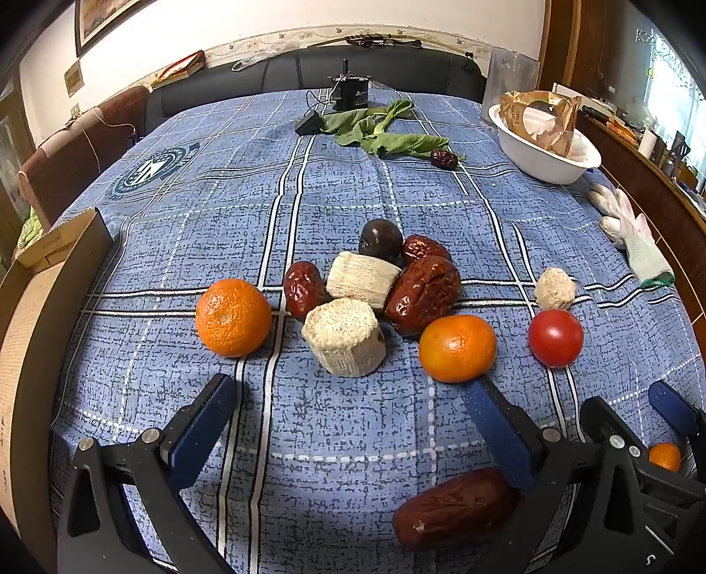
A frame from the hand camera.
In this photo, of the spot at pixel (217, 233) and the spot at pixel (331, 392), the more distant one is the spot at pixel (217, 233).
Along the camera's viewing axis, the spot at pixel (264, 221) is 17.4 cm out.
The spot at pixel (380, 193) has a depth from the camera of 19.1 cm.
Along the camera's viewing axis, the spot at pixel (216, 229) is 17.1 cm out.
